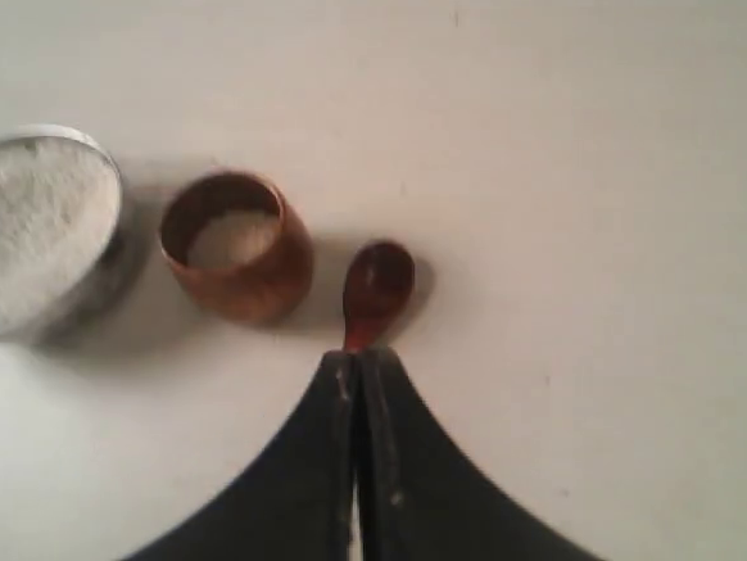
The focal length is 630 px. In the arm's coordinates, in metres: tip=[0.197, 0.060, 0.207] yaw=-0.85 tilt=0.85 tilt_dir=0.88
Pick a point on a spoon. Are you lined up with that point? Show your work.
Spoon: at (380, 281)
Spot straight below the gripper: (431, 497)
Gap right in the image ~ -0.024 m
Gap up in the image ~ 0.113 m
Image right, in the arm's axes = (cos(yaw), sin(yaw)) = (cos(-0.85), sin(-0.85)) = (0.660, -0.751)
Image up, in the arm's axes = (-sin(yaw), cos(yaw)) = (0.751, 0.660)
Move = gap right * image right + gap up * image up = -0.024 * (0.660, -0.751) + 0.113 * (0.751, 0.660) = (0.069, 0.093) m
New position = tip + move = (0.197, 0.060) + (0.069, 0.093) = (0.266, 0.153) m
Distance to move = sqrt(0.069**2 + 0.093**2) = 0.116 m
Lined up (within 0.02 m)? 0.116 >= 0.02, so no
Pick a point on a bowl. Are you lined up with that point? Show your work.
Bowl: at (259, 290)
Spot straight below the gripper: (431, 497)
Gap right in the image ~ -0.080 m
Gap up in the image ~ 0.091 m
Image right, in the arm's axes = (cos(yaw), sin(yaw)) = (cos(-0.85), sin(-0.85)) = (0.660, -0.751)
Image up, in the arm's axes = (-sin(yaw), cos(yaw)) = (0.751, 0.660)
Move = gap right * image right + gap up * image up = -0.080 * (0.660, -0.751) + 0.091 * (0.751, 0.660) = (0.016, 0.120) m
New position = tip + move = (0.197, 0.060) + (0.016, 0.120) = (0.213, 0.180) m
Distance to move = sqrt(0.016**2 + 0.120**2) = 0.121 m
Lined up (within 0.02 m)? 0.121 >= 0.02, so no
